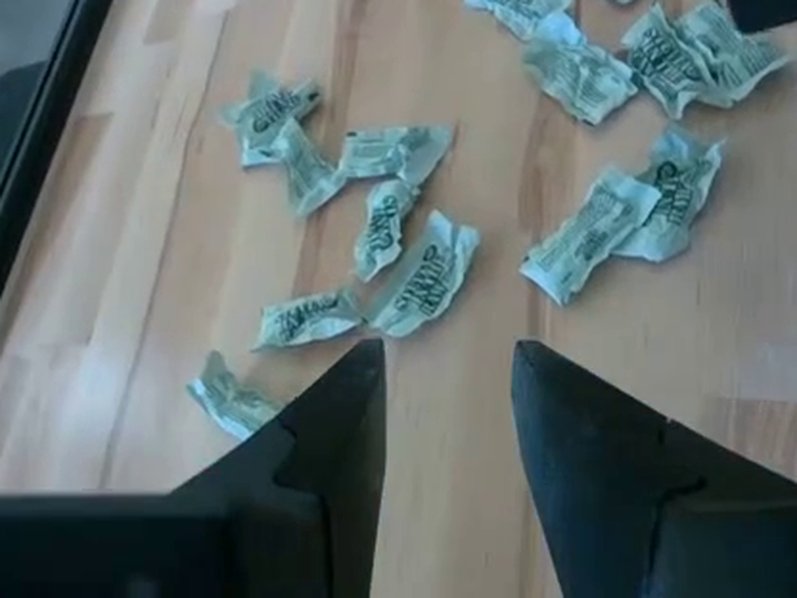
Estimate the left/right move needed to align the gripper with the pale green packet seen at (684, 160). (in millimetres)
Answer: right 100 millimetres
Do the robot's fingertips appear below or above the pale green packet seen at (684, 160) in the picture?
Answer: below
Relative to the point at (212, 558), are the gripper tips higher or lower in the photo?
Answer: higher
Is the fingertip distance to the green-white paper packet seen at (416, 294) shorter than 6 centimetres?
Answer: no
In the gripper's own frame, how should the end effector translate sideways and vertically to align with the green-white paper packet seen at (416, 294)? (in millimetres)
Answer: left 1 millimetre, then down 49 millimetres
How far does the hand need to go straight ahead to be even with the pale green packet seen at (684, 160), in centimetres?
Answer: 13.8 centimetres
